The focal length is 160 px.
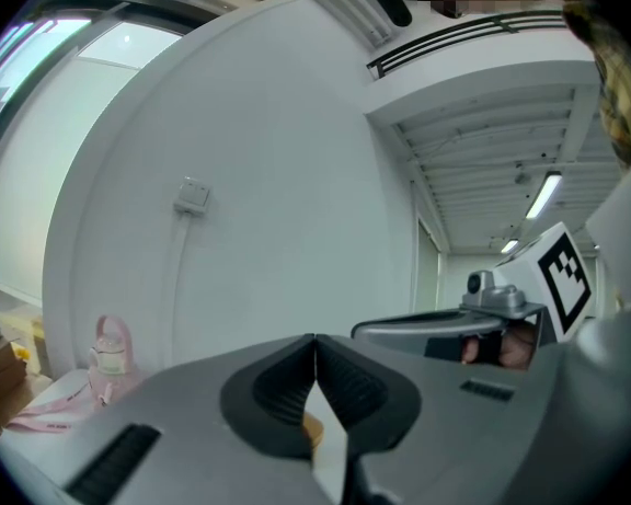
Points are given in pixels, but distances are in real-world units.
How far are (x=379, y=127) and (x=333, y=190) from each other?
0.994m

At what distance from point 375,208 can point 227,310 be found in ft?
3.381

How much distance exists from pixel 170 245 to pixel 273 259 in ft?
1.015

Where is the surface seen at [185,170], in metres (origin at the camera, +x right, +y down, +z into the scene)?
(-0.362, -0.231, 0.363)

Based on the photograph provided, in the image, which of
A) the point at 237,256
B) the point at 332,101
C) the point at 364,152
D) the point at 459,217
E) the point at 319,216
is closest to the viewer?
the point at 237,256

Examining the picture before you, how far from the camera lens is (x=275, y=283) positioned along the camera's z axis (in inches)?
21.46

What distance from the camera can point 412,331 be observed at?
3.56 inches

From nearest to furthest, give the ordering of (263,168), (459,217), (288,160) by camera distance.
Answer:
1. (263,168)
2. (288,160)
3. (459,217)

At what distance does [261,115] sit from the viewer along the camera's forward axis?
517 millimetres

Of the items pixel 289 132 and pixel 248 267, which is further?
pixel 289 132

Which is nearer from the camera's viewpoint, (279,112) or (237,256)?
(237,256)

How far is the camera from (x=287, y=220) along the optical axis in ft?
1.945

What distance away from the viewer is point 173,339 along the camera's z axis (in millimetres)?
325

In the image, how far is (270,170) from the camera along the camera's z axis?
1.800ft

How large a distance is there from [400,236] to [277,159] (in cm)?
123.4

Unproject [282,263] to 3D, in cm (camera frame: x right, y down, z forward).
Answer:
(-11.7, 3.8, 56.8)

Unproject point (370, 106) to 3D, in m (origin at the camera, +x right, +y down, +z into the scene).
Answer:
(0.449, -1.191, 1.047)

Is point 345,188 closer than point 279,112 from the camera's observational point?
No

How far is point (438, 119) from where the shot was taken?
1.081m

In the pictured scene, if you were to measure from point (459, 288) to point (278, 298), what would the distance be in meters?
5.098

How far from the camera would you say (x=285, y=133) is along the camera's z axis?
59.4 centimetres

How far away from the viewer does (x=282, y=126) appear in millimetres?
582

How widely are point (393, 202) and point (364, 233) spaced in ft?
2.099
